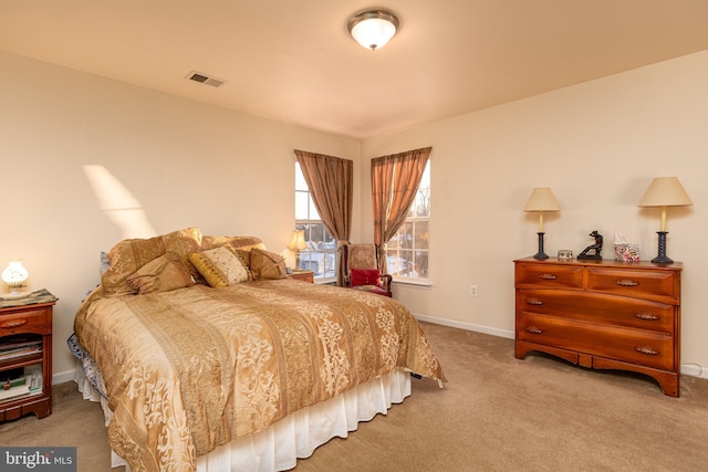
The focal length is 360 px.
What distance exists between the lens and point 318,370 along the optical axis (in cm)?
192

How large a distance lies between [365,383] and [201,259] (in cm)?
169

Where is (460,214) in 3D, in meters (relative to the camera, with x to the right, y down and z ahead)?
(1.30, -0.26, 4.33)

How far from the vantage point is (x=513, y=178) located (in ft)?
12.7

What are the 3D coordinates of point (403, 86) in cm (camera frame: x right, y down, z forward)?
(47, -143, 340)

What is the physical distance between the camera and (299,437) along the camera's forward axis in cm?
192

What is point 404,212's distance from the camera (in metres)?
4.78

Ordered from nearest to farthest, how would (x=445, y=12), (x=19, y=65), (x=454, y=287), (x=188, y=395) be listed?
(x=188, y=395), (x=445, y=12), (x=19, y=65), (x=454, y=287)

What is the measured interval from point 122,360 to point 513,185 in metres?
3.78

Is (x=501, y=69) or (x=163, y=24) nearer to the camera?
(x=163, y=24)

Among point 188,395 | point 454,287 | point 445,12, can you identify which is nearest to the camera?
point 188,395

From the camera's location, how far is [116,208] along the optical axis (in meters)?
3.22

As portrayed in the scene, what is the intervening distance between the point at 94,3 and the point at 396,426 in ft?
10.3

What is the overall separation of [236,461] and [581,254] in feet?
10.6

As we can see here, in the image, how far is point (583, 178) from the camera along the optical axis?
3426mm

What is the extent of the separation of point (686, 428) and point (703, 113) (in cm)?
239

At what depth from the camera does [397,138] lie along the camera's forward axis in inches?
195

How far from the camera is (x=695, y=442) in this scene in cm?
201

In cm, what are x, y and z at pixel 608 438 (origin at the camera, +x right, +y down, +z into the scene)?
(148, 118, 207)

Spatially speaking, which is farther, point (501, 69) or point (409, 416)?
point (501, 69)

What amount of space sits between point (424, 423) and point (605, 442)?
1.01m

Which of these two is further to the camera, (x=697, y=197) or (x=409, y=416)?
(x=697, y=197)

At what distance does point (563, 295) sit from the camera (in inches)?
121
